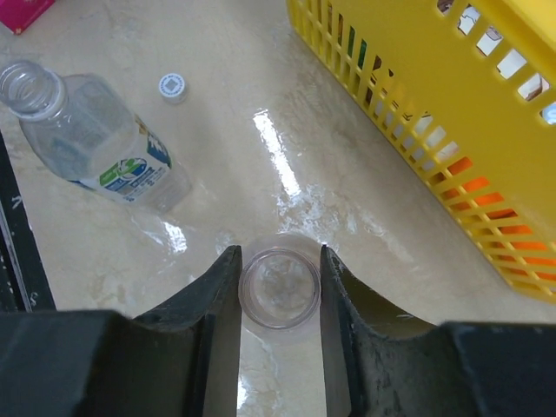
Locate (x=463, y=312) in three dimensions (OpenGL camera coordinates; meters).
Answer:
(0.175, -0.097, -0.333)

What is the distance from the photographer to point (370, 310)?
0.08 m

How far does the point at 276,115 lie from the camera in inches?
14.75

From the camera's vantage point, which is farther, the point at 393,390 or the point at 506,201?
the point at 506,201

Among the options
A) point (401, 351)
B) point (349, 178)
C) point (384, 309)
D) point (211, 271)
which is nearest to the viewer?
point (401, 351)

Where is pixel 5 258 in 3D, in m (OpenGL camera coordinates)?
(-0.292, -0.047, -0.353)

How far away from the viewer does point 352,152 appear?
0.36 meters

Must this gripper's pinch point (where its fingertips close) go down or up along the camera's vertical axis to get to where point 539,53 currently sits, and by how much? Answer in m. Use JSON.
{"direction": "up", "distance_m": 0.082}

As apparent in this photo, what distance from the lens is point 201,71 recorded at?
0.39 metres

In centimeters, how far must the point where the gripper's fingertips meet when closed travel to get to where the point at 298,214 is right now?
20.7

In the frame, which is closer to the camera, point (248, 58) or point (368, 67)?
point (368, 67)

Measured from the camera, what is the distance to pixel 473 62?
0.18 metres

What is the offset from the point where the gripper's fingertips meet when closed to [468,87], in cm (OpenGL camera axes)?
(10.8, 9.1, -4.7)

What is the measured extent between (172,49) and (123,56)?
57 mm

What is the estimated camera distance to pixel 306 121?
0.37 metres

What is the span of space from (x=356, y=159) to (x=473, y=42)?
0.20m

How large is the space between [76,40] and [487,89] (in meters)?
0.44

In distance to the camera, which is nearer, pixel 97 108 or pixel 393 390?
pixel 393 390

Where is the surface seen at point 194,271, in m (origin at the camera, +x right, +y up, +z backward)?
(-0.092, -0.059, -0.347)

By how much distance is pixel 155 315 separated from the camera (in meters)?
0.08

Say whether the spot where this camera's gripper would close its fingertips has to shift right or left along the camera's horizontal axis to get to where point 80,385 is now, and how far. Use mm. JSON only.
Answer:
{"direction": "left", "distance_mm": 19}

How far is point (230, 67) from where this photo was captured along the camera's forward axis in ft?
1.27

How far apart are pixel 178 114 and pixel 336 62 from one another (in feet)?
0.58

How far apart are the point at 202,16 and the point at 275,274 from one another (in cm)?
38.0

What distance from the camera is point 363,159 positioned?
0.36m

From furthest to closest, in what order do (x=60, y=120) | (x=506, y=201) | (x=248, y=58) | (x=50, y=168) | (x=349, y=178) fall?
1. (x=248, y=58)
2. (x=349, y=178)
3. (x=506, y=201)
4. (x=50, y=168)
5. (x=60, y=120)

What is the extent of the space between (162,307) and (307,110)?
32.6 centimetres
